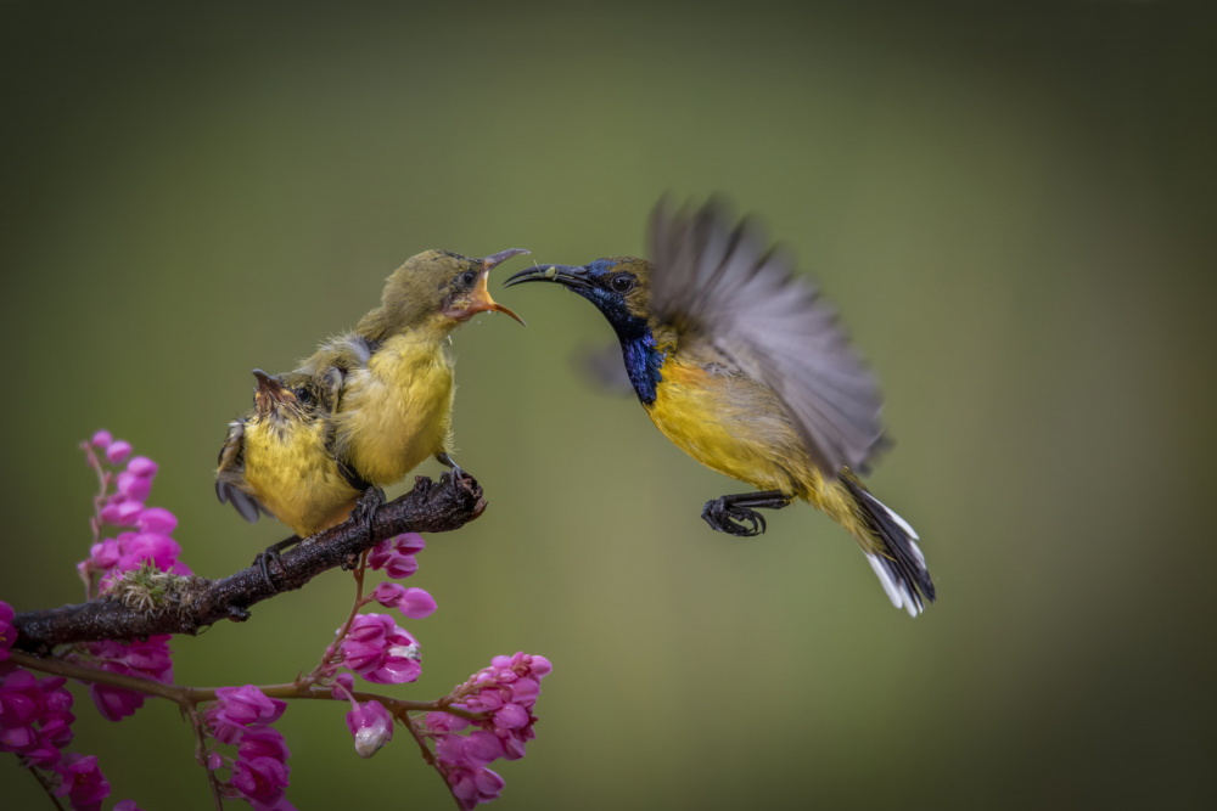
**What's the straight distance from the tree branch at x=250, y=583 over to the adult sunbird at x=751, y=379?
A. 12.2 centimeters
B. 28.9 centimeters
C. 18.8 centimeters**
A

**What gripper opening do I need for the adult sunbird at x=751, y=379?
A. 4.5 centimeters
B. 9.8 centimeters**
A

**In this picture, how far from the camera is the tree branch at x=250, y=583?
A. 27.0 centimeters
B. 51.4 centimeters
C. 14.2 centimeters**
A

